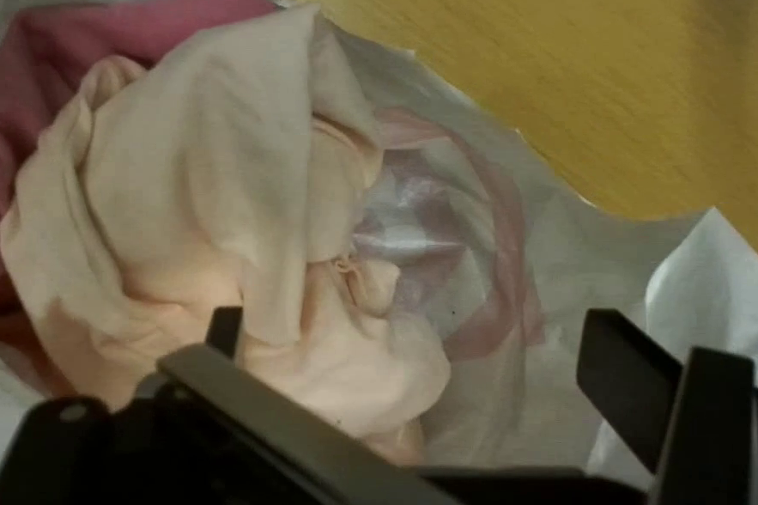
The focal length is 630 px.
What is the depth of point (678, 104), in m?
0.39
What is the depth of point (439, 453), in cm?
33.9
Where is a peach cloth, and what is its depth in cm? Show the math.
Pixel: (196, 179)
Edge pixels: (34, 328), (351, 233)
Size in pixels = √((351 − 34)² + (328 − 233)²) = 331 px
True size ≈ 12.5 cm
Depth = focal length × true size / size in pixels = 630 × 12.5 / 331 = 23.8 cm
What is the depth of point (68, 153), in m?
0.23
